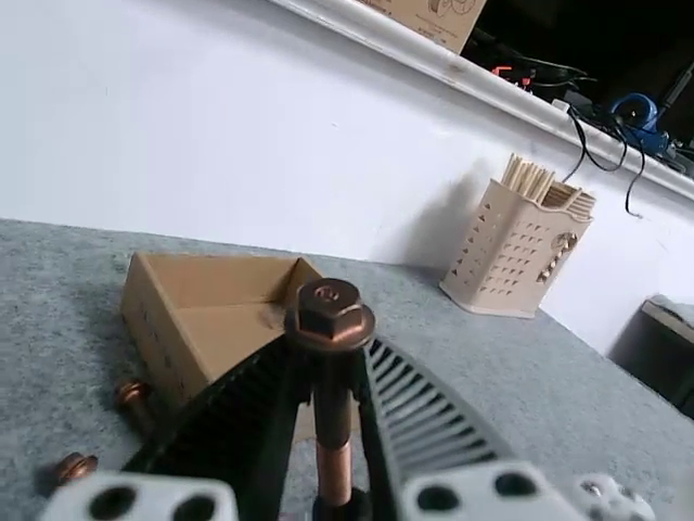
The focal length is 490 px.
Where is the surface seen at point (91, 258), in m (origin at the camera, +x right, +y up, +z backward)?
(-0.226, 0.000, -0.437)

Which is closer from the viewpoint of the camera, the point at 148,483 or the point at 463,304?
the point at 148,483

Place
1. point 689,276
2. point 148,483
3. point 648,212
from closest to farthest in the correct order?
1. point 148,483
2. point 648,212
3. point 689,276

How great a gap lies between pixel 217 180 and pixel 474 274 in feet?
1.134

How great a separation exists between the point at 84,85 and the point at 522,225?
51.6 centimetres

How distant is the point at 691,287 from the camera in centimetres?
117.3

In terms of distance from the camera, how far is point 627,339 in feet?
3.712

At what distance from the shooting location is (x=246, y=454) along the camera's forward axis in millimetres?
88

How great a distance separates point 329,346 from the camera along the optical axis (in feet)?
0.372

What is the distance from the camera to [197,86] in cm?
47.7

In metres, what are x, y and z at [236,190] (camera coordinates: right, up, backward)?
(-0.122, 0.077, -0.548)

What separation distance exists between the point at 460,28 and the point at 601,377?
1.499 ft

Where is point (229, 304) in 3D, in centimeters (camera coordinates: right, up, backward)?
(-10.4, -4.1, -43.7)

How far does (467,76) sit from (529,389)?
379mm

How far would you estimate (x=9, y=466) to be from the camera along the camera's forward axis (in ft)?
0.784

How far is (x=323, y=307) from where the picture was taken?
0.115 m

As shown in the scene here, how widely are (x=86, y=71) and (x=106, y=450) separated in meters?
0.319

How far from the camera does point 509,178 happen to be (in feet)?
2.135

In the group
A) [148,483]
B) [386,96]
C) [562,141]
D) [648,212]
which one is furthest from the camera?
[648,212]

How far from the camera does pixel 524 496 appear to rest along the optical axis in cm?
7.4

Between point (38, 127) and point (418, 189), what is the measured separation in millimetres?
449

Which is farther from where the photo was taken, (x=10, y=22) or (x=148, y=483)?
(x=10, y=22)
